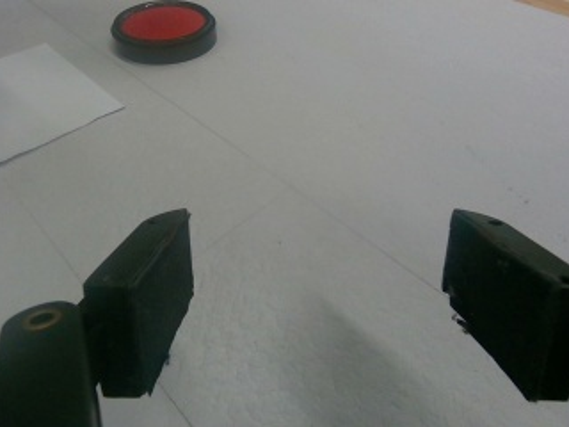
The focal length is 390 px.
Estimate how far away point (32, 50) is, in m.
0.255
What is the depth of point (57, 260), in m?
0.151
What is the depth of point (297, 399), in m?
0.120
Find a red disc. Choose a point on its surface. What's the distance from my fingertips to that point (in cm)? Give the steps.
Where the fingertips would meet: pixel (314, 235), depth ≈ 11.2 cm
Red disc: pixel (168, 22), depth ≈ 26.0 cm
Ahead = object depth - fingertip depth = 26.0 - 11.2 = 14.8 cm
Right of the fingertips ≈ -8.7 cm
Down from the fingertips ≈ -13.6 cm
Total distance = √(ahead² + right² + down²) = √(14.8² + (-8.7)² + (-13.6)²) = 21.9 cm
